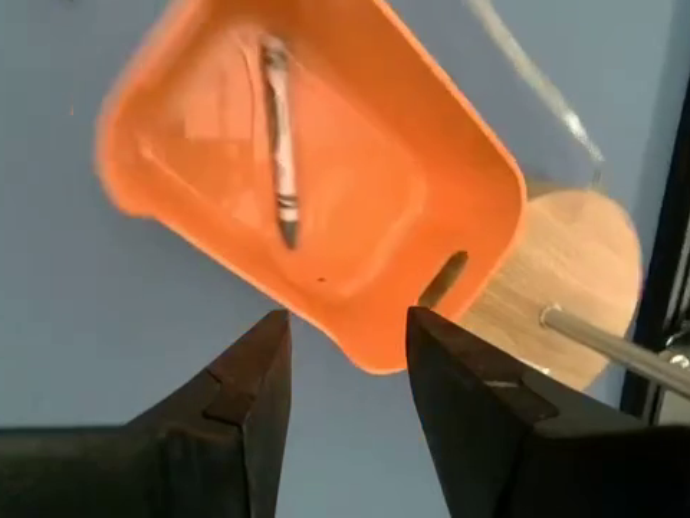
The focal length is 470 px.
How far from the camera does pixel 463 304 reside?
0.20m

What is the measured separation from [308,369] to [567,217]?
6.18 inches

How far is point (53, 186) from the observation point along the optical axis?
0.18 metres

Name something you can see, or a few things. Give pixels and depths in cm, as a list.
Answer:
- white crayon [279,144]: 20.2 cm
- orange tray [304,187]: 21.8 cm

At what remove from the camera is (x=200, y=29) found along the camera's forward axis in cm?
17.5

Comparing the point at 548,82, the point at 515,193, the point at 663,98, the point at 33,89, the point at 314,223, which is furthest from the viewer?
the point at 663,98

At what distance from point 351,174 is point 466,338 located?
149mm

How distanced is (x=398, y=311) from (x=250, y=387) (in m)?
0.15

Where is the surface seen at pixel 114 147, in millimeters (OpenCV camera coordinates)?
(-68, -33, 133)

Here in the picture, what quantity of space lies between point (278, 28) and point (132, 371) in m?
0.17

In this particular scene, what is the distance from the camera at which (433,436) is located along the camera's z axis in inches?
3.60

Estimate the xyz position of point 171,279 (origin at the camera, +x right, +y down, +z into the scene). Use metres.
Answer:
(-0.078, 0.009, 0.206)

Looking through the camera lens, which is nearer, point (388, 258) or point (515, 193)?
point (515, 193)

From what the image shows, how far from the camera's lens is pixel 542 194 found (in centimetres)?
24.7

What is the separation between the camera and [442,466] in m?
0.09

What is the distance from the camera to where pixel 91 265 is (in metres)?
0.19

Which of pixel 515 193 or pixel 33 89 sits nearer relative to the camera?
pixel 33 89

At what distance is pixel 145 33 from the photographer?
17.6 cm
